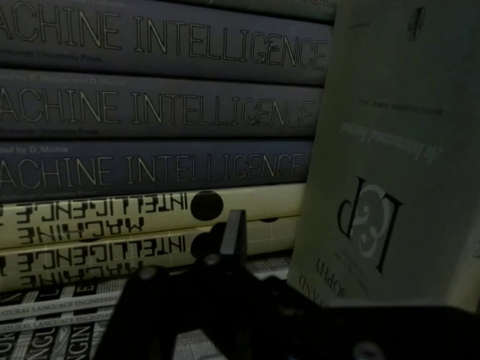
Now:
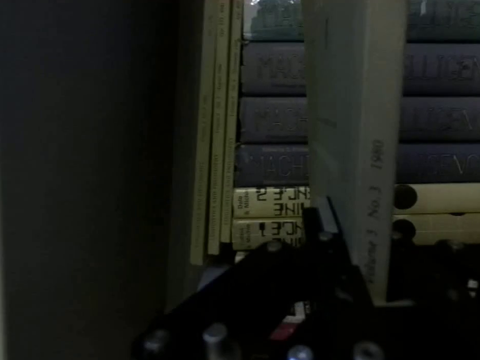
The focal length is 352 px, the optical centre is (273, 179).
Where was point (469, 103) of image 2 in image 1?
[280, 94]
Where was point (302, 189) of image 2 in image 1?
[63, 205]
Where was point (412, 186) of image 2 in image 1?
[217, 192]
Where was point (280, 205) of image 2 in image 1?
[28, 230]
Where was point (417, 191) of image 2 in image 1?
[223, 197]
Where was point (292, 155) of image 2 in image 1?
[41, 158]
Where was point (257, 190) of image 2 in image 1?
out of view
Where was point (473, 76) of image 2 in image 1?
[282, 61]
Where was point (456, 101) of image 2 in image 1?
[264, 90]
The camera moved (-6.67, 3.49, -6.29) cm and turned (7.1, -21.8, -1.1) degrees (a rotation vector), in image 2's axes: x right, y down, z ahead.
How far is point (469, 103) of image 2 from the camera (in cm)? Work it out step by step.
Match in image 1: (280, 94)
Lens distortion: small
Without the rotation = (280, 94) rotated by (-7.1, 21.8, 1.1) degrees = (422, 136)
Shift in x = 422 - 469 = -47 px
Pixels from centre = 422 - 273 = 149 px
Depth = (focal length · move right - pixels from centre · move ahead) / shift = (352 · (-6.67) - 149 · (-6.29)) / (-47) = (-2347.84 - (-937.21)) / (-47) = -1410.63 / (-47) = 30.0 cm
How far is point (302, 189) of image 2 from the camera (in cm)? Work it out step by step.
Match in image 1: (63, 205)
Lens distortion: small
Without the rotation = (63, 205) rotated by (-7.1, 21.8, 1.1) degrees = (215, 241)
Shift in x = 215 - 302 = -87 px
Pixels from centre = 215 - 273 = -58 px
Depth = (focal length · move right - pixels from centre · move ahead) / shift = (352 · (-6.67) - (-58) · (-6.29)) / (-87) = (-2347.84 - 364.82) / (-87) = -2712.66 / (-87) = 31.2 cm
